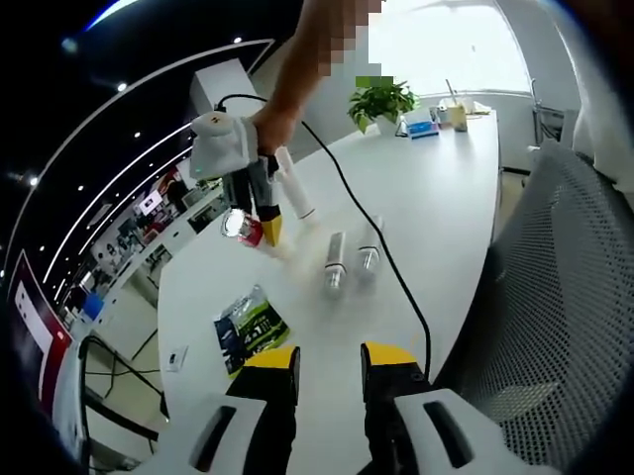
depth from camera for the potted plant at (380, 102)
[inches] The depth is 33.6 in.
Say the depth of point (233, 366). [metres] I'd estimate 0.236 m.
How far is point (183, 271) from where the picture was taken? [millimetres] Roughly 623 mm from the viewpoint.
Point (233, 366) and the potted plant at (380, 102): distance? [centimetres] 118.2 cm or so.
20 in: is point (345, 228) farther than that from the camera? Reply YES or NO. NO
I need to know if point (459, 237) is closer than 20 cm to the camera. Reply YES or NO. NO
